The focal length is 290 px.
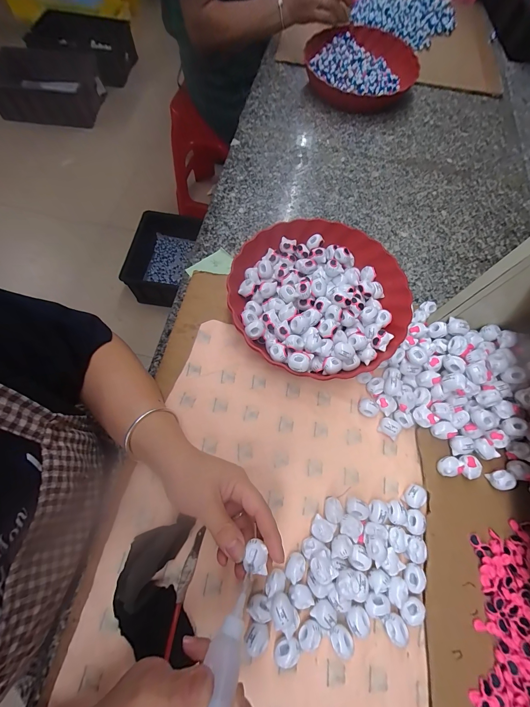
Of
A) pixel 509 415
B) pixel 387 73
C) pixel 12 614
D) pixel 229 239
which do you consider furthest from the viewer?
pixel 387 73

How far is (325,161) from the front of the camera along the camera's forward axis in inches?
21.41

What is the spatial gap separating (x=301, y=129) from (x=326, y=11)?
222mm

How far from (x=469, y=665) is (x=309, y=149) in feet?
2.455

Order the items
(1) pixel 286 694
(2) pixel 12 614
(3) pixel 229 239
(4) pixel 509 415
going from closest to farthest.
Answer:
(2) pixel 12 614, (1) pixel 286 694, (4) pixel 509 415, (3) pixel 229 239

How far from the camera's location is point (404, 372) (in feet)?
1.245

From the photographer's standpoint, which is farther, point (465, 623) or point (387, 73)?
point (387, 73)

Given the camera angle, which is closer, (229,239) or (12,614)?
(12,614)

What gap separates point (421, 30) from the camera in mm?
680

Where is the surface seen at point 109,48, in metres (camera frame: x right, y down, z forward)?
(-0.841, -1.650, 1.558)

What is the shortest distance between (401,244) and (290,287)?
0.244 meters

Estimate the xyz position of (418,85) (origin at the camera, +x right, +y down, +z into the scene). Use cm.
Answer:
(33.5, -58.4, 62.8)

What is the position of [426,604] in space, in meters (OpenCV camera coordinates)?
(0.164, 0.256, 0.293)

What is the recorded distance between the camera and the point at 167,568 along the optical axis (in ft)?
0.982

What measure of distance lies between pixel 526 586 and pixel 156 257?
4.524 ft

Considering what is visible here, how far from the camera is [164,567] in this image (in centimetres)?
30.0

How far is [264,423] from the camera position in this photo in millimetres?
363

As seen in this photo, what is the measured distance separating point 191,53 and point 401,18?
19.37 inches

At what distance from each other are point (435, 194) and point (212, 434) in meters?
0.578

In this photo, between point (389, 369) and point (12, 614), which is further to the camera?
point (389, 369)

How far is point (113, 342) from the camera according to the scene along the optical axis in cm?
33.4

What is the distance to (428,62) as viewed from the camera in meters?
0.662

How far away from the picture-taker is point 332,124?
0.584m
